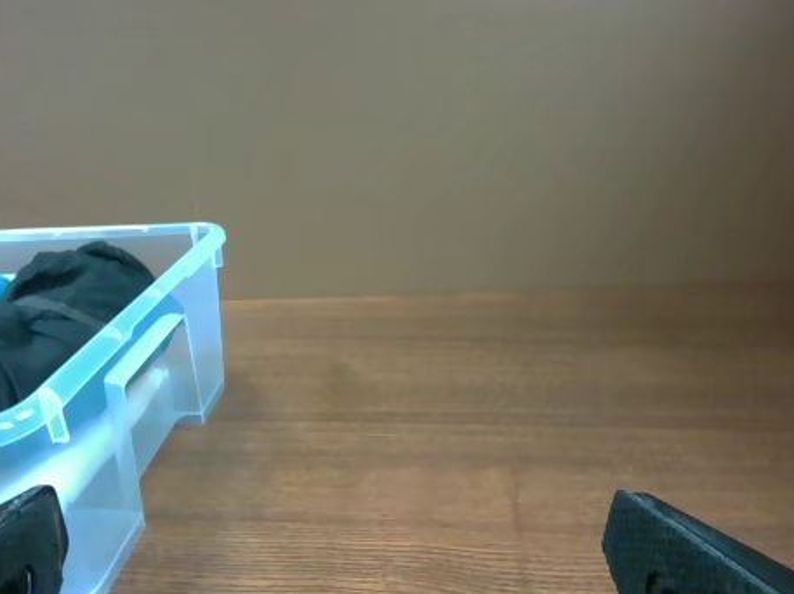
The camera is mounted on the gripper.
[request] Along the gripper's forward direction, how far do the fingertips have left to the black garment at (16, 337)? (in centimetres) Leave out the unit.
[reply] 21.1
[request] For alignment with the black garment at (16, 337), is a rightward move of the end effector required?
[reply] no
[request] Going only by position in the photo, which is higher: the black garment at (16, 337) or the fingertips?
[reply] the black garment at (16, 337)
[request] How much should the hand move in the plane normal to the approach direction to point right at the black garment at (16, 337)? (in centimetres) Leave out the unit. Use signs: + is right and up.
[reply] [-19.1, -7.5]
